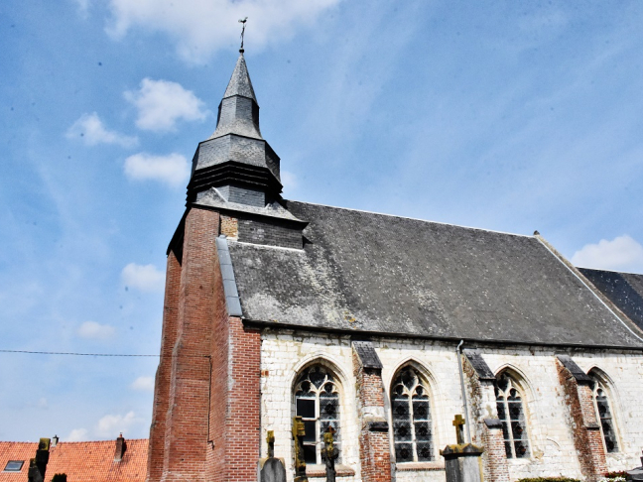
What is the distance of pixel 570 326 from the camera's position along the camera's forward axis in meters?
17.2

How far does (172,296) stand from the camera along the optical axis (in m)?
16.3

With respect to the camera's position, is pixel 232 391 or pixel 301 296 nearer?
pixel 232 391

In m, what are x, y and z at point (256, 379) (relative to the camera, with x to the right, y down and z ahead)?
(-1.44, 3.07, 12.00)

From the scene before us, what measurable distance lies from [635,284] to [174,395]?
64.4 feet

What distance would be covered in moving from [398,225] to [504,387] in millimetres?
6978

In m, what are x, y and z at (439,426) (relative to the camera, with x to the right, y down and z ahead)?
(3.01, 4.77, 13.79)

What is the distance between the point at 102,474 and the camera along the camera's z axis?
90.9 ft

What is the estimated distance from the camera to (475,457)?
10517 mm

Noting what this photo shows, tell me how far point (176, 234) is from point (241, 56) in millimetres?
7314

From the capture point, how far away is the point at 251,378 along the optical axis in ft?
39.2

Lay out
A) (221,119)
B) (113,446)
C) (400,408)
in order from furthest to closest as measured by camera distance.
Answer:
(113,446), (221,119), (400,408)

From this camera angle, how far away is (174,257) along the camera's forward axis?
17276 mm

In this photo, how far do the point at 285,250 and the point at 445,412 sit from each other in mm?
6202

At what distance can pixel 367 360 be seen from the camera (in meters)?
13.0

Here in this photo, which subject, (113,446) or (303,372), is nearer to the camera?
(303,372)

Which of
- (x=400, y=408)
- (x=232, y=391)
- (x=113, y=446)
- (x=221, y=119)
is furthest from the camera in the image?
(x=113, y=446)

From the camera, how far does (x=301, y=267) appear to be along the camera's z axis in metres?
15.3

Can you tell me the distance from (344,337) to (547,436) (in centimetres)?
658

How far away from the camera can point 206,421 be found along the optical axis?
42.7 ft

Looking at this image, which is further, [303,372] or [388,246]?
[388,246]

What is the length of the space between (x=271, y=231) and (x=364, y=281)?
3099 mm

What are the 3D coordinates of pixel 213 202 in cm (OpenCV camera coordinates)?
(-311, -110, 1566)
